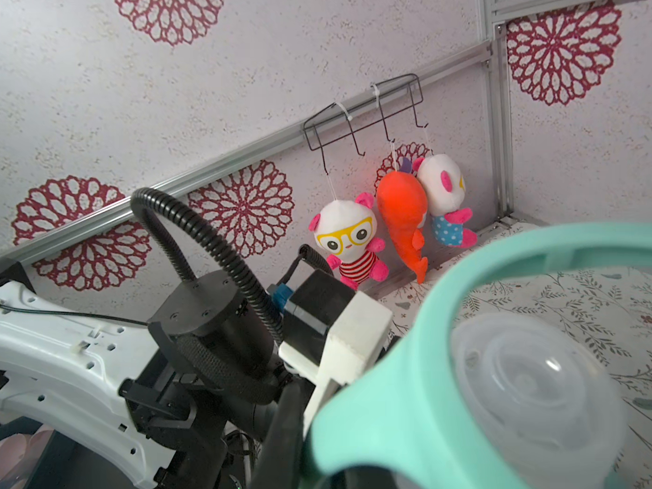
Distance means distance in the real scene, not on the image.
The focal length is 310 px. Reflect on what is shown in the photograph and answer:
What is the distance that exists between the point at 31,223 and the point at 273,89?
0.462 meters

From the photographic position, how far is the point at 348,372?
5.39 inches

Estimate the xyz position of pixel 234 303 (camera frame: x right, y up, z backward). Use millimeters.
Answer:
(-58, -34, -198)

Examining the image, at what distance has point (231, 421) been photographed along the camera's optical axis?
25.2cm

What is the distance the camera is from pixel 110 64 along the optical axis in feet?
1.519

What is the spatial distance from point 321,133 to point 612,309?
0.554 m

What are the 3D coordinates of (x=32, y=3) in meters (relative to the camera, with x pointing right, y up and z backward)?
(-0.407, 0.311, -0.410)

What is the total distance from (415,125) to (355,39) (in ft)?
0.672

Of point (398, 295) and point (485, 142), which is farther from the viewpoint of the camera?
point (485, 142)

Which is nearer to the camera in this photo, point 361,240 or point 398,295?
point 361,240

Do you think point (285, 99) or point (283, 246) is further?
point (283, 246)

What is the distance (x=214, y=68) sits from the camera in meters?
0.505

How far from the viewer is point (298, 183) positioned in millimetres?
636

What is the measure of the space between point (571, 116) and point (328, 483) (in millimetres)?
734

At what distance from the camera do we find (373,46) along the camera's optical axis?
1.861ft

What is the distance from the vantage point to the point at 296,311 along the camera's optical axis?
0.144 metres

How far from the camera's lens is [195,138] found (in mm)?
539

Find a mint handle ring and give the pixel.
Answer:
(411, 389)
